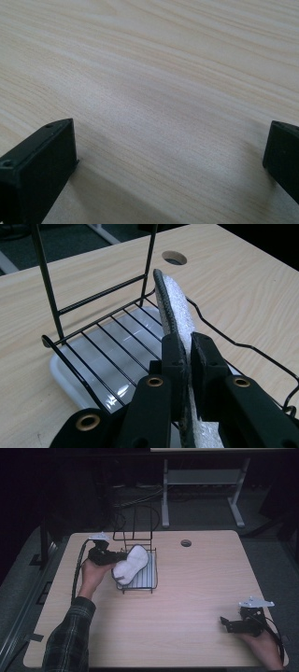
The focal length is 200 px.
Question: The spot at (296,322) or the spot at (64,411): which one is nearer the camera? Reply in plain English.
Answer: The spot at (64,411) is nearer the lens.

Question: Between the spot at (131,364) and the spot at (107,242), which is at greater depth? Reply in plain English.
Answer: The spot at (107,242) is the farther one.

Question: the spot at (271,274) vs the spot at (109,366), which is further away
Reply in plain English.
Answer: I think the spot at (271,274).

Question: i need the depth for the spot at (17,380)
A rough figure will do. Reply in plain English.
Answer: About 194 millimeters from the camera.

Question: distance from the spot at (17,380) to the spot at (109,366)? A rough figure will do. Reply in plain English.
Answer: Around 82 millimeters, point to point.

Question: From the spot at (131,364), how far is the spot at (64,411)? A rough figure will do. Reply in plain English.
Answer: It's about 74 millimeters.

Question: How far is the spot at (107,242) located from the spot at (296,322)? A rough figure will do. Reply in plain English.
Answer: That's roughly 1807 millimeters.

